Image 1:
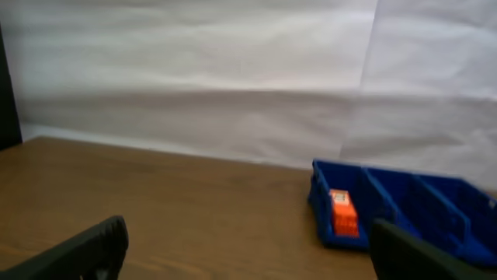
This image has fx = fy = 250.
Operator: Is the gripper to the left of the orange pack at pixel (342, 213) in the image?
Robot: Yes.
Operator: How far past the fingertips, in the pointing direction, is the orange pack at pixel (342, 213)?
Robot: Around 25.1 centimetres.
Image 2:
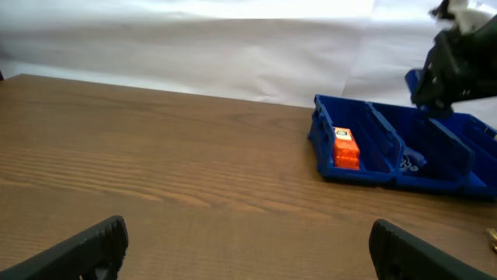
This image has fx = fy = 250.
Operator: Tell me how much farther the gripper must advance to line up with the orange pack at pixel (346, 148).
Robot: Around 28.7 centimetres.
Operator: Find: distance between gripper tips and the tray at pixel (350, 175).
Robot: Around 31.6 centimetres.
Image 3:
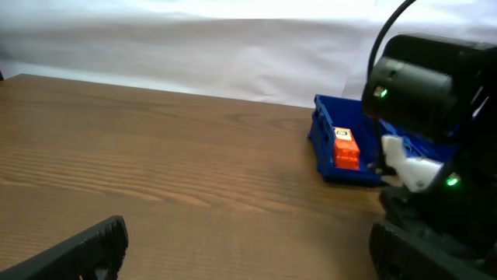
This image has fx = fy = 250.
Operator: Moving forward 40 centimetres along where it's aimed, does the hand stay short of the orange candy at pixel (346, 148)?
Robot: No.
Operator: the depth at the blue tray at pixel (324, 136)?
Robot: Around 40.7 centimetres.
